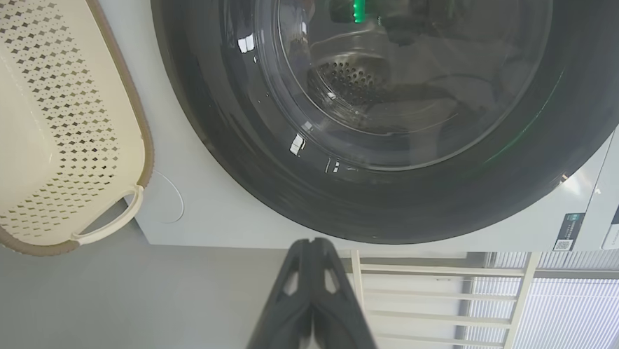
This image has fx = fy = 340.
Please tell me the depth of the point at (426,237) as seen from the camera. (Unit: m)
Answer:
around 0.404 metres
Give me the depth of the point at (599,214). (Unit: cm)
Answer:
around 38.9 centimetres
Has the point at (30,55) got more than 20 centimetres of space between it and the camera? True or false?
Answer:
true
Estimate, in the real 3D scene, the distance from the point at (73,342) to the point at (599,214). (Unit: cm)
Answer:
around 69.8 centimetres
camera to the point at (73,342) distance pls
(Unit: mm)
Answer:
around 459 millimetres
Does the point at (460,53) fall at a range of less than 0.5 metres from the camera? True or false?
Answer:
true
